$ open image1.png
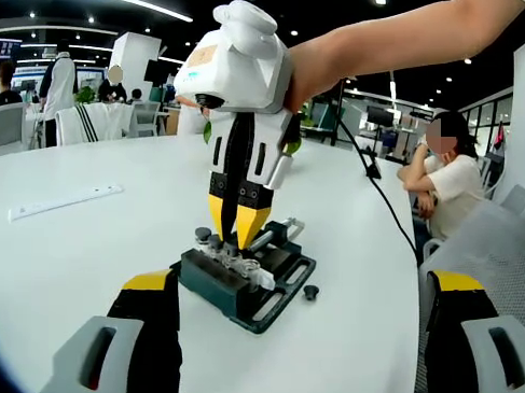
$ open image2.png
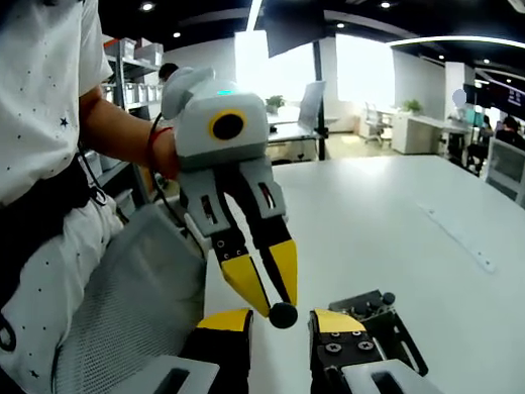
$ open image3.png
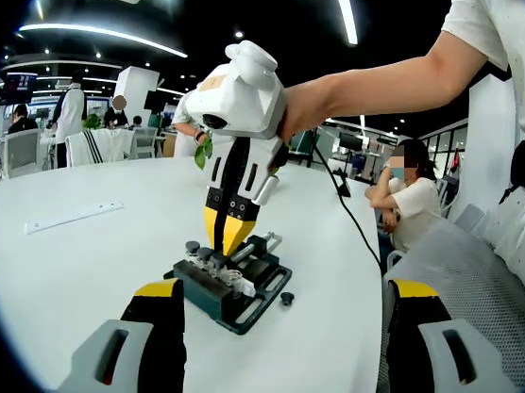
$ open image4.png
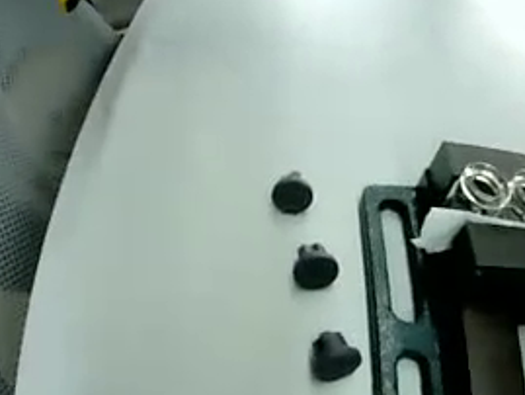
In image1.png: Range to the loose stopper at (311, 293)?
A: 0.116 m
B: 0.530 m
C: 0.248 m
C
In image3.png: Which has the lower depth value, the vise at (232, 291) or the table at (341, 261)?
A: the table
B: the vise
B
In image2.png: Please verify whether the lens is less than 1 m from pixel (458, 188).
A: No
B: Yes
B
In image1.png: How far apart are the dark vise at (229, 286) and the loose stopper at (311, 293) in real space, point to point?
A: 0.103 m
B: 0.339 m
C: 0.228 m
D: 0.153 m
A
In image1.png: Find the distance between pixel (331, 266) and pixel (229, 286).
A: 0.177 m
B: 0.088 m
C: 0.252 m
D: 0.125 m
A
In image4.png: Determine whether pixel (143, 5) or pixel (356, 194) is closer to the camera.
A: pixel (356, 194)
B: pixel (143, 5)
A
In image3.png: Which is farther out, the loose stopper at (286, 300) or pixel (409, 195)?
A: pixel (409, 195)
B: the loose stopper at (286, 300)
A
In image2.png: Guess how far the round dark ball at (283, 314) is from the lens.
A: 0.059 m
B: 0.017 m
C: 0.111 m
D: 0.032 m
C
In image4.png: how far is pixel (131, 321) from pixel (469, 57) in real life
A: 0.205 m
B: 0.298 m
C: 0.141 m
B
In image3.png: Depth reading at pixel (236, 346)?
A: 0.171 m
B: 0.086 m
A
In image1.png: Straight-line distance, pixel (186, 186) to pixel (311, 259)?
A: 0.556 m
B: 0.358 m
B
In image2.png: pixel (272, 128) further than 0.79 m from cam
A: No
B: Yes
B
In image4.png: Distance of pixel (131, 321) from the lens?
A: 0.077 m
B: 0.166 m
B
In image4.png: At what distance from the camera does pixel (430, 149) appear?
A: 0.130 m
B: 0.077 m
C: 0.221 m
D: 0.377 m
C
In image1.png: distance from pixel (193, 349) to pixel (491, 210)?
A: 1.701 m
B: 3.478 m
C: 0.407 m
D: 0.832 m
C
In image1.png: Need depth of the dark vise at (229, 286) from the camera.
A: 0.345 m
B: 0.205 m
B
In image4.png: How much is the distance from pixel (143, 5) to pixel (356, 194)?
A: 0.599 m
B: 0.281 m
B
